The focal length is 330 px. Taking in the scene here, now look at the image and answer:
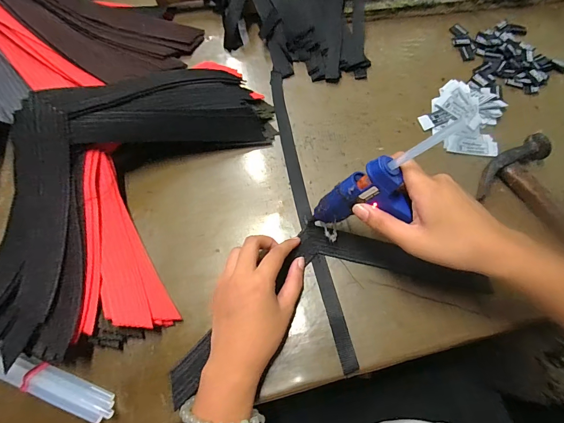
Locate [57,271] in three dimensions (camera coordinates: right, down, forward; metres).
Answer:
(-0.211, 0.058, 0.327)

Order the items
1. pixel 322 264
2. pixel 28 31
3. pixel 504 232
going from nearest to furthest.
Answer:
pixel 504 232 < pixel 322 264 < pixel 28 31

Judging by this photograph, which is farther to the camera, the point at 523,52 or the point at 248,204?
the point at 523,52

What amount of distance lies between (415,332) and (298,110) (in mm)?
303

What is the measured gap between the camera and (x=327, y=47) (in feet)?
1.463

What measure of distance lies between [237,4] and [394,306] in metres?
0.435

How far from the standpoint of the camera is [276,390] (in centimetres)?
30.7

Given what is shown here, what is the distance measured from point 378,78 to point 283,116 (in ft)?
0.483

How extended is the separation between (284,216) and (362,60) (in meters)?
0.253

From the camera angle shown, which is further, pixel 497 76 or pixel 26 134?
pixel 497 76

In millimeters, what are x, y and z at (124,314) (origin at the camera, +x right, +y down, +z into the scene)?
(-146, 98, 317)

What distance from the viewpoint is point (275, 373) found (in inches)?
12.33

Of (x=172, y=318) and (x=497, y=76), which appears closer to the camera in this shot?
(x=172, y=318)

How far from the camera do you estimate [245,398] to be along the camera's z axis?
0.272 meters

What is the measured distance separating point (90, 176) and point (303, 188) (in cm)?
22.3

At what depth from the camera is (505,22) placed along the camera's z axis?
472mm

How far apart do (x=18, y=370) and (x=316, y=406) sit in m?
0.324

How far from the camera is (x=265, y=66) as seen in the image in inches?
18.47

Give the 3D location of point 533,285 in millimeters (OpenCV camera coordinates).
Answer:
(198, 58, 236)

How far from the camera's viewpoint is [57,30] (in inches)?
15.70

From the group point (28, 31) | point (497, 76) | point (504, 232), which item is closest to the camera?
point (504, 232)

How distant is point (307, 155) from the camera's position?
405mm

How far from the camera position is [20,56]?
1.267 feet
